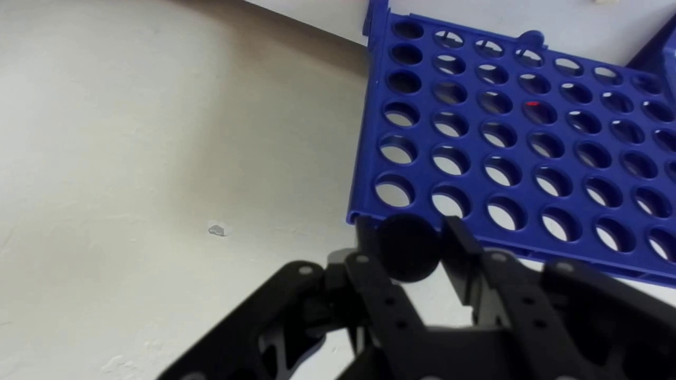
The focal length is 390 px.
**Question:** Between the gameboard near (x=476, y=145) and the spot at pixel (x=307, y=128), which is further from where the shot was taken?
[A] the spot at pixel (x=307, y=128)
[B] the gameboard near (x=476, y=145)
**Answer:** [A]

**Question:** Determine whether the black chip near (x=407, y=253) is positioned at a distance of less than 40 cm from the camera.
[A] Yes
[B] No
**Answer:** [A]

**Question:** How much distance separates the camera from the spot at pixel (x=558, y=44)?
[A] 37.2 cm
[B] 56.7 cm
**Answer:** [A]

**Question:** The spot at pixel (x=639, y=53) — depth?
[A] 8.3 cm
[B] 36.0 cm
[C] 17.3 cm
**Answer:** [B]

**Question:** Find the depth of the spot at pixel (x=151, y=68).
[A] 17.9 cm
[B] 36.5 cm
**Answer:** [B]

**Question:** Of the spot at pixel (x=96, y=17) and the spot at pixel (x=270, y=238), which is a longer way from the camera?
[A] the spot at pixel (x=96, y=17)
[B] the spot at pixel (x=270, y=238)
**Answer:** [A]

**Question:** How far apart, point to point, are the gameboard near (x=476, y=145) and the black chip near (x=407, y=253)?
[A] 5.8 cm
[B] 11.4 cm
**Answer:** [B]

